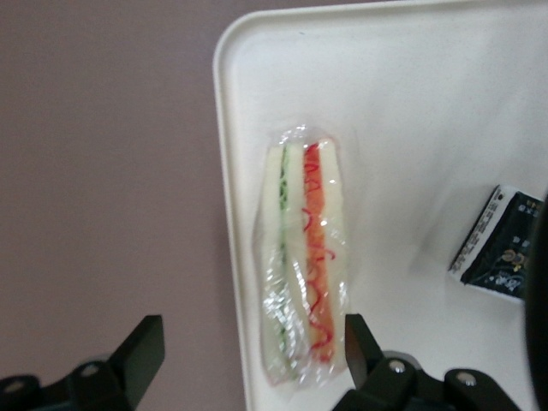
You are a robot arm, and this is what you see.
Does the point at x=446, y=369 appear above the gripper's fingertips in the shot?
No
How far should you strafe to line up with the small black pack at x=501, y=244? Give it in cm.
15.8 cm to the right
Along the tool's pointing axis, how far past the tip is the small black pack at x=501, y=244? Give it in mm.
Roughly 66 mm
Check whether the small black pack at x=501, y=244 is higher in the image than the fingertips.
Yes
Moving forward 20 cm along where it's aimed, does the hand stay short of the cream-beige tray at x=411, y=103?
No
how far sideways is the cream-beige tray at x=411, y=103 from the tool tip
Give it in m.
0.100 m to the right
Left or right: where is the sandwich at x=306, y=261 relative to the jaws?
Right
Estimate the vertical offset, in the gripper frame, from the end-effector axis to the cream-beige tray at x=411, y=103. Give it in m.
0.113 m up
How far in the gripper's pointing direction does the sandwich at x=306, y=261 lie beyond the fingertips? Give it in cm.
Roughly 6.3 cm
